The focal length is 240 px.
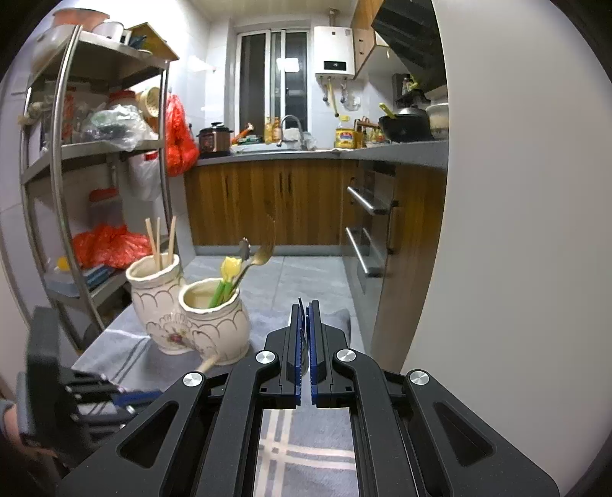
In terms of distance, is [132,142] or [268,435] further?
[132,142]

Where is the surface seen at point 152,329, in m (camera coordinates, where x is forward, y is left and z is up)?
(0.255, 0.206, -0.103)

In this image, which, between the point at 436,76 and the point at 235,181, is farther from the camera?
the point at 235,181

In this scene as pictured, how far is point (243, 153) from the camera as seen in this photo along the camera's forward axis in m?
1.899

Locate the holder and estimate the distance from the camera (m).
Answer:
[190, 317], 0.248 m

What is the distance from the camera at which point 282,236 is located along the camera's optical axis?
5.779ft

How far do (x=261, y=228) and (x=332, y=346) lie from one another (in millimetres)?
1702

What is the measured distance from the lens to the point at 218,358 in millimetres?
270

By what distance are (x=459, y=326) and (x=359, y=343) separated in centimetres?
90.9

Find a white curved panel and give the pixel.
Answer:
(516, 230)

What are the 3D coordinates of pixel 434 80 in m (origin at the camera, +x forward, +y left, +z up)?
(0.902, -0.710, 0.954)

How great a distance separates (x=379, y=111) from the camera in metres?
1.639

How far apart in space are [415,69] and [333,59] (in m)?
0.914

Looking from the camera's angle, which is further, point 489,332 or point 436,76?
point 436,76

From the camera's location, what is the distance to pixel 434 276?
0.604 ft

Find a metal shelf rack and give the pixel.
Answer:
[57, 191]

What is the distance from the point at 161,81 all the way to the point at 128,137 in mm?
366

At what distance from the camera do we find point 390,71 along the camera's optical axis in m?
1.378

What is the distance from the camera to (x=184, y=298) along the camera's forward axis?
26.9cm

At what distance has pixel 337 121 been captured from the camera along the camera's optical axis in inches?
74.35
